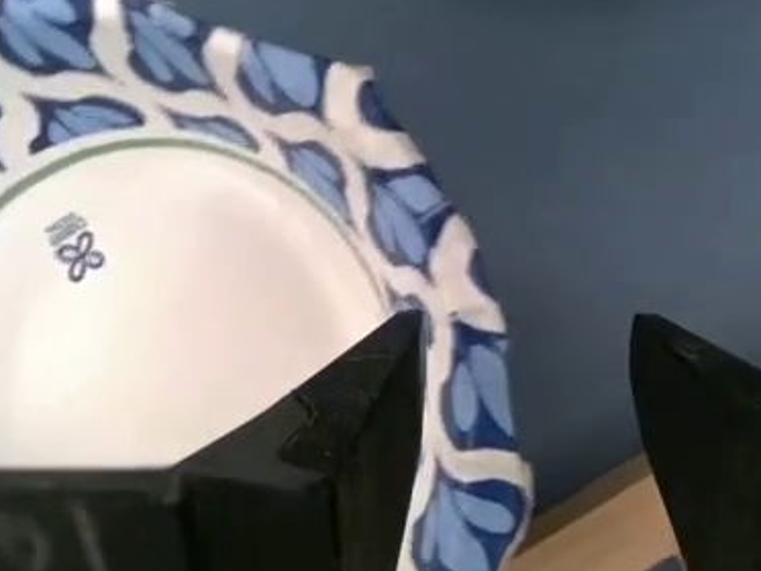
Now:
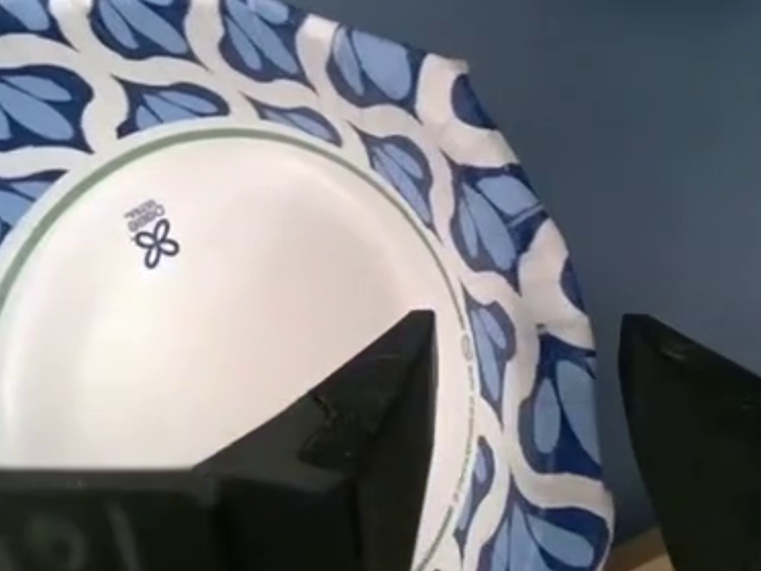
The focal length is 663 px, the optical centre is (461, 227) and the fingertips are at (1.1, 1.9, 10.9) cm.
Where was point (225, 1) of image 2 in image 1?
[130, 16]
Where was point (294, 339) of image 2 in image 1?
[228, 341]
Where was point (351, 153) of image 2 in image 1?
[269, 158]
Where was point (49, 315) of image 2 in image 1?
out of view
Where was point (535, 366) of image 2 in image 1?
[451, 351]
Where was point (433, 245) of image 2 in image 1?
[355, 244]
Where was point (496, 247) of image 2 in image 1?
[409, 243]
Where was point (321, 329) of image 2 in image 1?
[253, 329]
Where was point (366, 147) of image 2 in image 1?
[282, 152]
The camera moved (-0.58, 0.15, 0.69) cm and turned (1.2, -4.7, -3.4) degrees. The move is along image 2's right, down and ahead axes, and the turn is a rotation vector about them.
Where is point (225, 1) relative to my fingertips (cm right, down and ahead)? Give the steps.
Same point in image 1: (130, 16)
Lens distortion: small
Corrected for the turn = (130, 16) rotated by (-1.2, 4.7, 3.4) degrees = (209, 22)
Shift in y = 22 - 1 = 21 px
Pixels from centre = 22 - 227 = -205 px
Depth = (focal length × move down - pixels from centre × move ahead) / shift = (663 × 0.15 - (-205) × 0.69) / 21 = (99.45 - (-141.45)) / 21 = 240.9 / 21 = 11.5 cm
Right of the camera = (x - centre x) × depth / focal length = (225 - 461) × 11.5 / 663 = -4.1 cm
Down from the camera = (y - centre y) × depth / focal length = (1 - 227) × 11.5 / 663 = -3.9 cm
Offset = (right, down, depth) - fingertips = (-4.1, -3.9, 11.5) - (1.1, 1.9, 10.9) = (-5.2, -5.8, 0.6) cm
Between the fingers? no
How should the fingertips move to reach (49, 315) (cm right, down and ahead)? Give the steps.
Same point in image 1: out of view, so can't triangulate
Depth ≈ 15.0 cm
Right of the camera = (x - centre x) × depth / focal length = (49 - 461) × 15.0 / 663 = -9.3 cm
Down from the camera = (y - centre y) × depth / focal length = (315 - 227) × 15.0 / 663 = 2.0 cm
Offset = (right, down, depth) - fingertips = (-9.3, 2.0, 15.0) - (1.1, 1.9, 10.9) = (-10.4, 0.1, 4.1) cm
Between the fingers? no
